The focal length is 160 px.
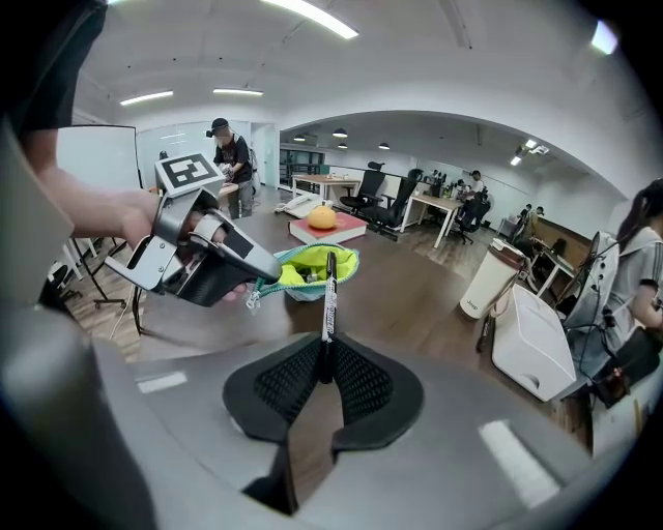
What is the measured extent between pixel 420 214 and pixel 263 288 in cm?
404.8

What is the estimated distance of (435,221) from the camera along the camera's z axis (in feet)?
11.686

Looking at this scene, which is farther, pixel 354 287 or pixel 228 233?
pixel 354 287

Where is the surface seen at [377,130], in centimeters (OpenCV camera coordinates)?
(156.2, -432.8, 424.5)

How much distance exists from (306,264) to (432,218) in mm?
4563

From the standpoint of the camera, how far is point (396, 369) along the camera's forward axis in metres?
0.061

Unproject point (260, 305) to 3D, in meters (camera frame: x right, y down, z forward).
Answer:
(-0.141, 0.093, 0.288)

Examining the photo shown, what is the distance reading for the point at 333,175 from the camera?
9.768ft

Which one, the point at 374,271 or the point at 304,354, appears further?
the point at 374,271

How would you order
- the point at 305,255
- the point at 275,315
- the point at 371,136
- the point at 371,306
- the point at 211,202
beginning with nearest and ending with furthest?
the point at 211,202
the point at 305,255
the point at 275,315
the point at 371,306
the point at 371,136

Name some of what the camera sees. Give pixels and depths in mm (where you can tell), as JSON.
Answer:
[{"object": "pen", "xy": [327, 301]}, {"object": "open pouch", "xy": [310, 268], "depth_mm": 224}]

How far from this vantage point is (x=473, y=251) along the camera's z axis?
2.653 metres

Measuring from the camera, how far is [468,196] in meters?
2.925

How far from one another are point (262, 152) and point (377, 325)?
6.640 metres

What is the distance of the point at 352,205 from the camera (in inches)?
102.53

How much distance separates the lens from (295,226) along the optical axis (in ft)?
1.773

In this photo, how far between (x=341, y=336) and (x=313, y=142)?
698.4 centimetres

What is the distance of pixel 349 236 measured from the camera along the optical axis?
22.81 inches
